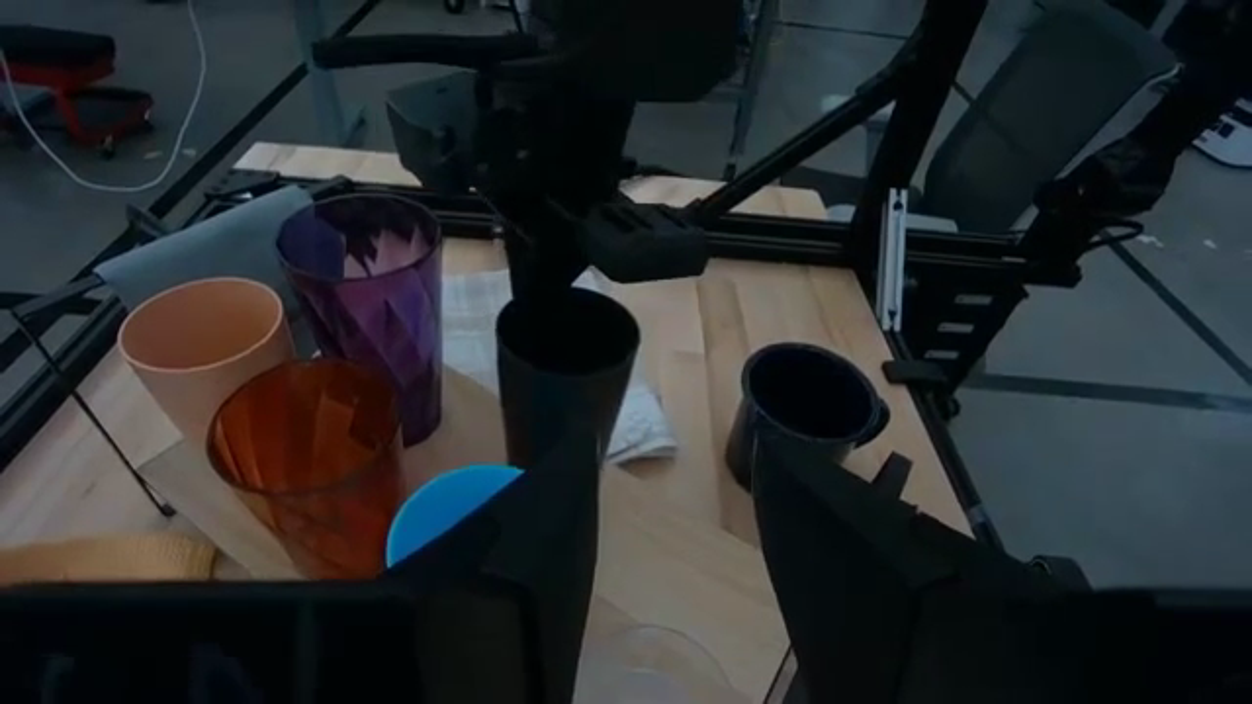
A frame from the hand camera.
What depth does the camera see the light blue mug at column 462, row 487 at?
32.9 centimeters
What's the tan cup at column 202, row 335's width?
8.1 centimeters
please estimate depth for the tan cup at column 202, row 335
36.3 centimeters
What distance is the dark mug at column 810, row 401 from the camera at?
49.6 centimeters
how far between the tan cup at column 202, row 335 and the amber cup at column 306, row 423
8.0 centimeters
